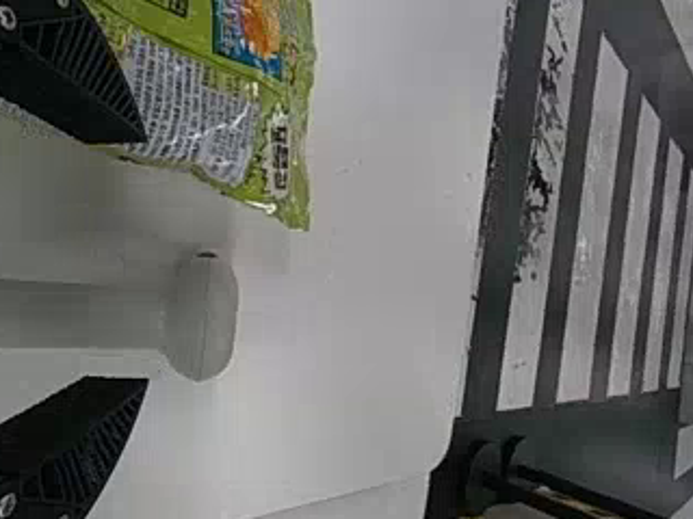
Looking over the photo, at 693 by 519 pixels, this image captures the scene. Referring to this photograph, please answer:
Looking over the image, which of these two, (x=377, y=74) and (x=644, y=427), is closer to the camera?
(x=377, y=74)

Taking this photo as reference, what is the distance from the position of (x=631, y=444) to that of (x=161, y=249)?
4733mm

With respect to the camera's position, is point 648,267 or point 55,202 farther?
point 648,267

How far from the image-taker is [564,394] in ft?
9.439

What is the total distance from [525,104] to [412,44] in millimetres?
2069

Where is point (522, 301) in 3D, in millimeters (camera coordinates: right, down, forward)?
(870, 210, 2401)

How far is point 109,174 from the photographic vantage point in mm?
254

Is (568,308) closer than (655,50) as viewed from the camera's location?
Yes

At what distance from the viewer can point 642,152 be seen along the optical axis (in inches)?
146.24

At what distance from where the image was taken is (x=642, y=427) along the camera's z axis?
13.852 feet

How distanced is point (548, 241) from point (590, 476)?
6.077 ft

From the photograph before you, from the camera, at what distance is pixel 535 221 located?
2.441m

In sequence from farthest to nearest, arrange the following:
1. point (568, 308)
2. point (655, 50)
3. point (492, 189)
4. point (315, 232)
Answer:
point (655, 50) > point (568, 308) > point (492, 189) > point (315, 232)

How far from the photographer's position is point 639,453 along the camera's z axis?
423.7 cm

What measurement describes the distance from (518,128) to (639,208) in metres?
2.121

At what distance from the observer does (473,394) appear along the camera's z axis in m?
2.103

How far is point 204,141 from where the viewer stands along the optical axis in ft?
0.747

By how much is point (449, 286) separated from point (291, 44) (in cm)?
31.0

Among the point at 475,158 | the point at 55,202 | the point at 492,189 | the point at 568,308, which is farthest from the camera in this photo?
the point at 568,308

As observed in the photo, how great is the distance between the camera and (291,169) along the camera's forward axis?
28.8cm

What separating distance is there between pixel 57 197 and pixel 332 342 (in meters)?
0.232

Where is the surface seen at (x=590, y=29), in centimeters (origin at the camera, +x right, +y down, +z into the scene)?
(141.1, -134.5, 281.9)

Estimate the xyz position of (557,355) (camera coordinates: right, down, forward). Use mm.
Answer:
(1197, 550, 2767)
